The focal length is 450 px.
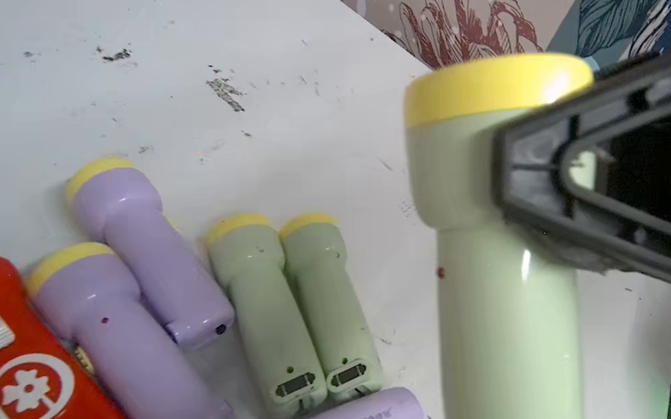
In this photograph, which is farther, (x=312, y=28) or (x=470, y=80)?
(x=312, y=28)

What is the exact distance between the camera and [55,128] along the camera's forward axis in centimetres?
37.8

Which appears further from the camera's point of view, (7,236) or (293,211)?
(293,211)

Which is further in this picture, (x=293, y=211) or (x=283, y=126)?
(x=283, y=126)

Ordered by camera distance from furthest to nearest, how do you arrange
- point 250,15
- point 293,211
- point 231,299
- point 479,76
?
point 250,15
point 293,211
point 231,299
point 479,76

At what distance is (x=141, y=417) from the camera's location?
22.8 cm

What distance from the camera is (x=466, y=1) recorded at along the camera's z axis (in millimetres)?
638

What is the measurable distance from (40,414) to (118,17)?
38.3 cm

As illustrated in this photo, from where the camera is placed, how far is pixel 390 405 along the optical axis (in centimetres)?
24.9

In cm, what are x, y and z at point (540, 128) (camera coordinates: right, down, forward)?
(4.0, -1.5, 8.5)

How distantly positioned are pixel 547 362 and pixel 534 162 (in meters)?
0.044

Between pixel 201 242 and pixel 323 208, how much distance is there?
104 mm

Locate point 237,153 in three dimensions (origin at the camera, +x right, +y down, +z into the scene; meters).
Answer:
(-0.079, -0.042, 0.414)

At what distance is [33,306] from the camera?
0.831 ft

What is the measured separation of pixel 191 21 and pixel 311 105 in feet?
0.500

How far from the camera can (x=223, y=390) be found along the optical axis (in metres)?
0.273

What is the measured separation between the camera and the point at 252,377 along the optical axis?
0.282 m

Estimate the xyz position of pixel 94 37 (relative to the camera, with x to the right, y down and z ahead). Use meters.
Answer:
(-0.208, -0.139, 0.463)

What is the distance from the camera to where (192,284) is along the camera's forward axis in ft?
0.911

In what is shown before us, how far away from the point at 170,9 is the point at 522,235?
0.522m

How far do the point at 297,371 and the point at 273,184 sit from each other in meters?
0.183

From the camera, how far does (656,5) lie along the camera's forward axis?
1.621 ft

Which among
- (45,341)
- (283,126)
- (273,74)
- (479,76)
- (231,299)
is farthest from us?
(273,74)
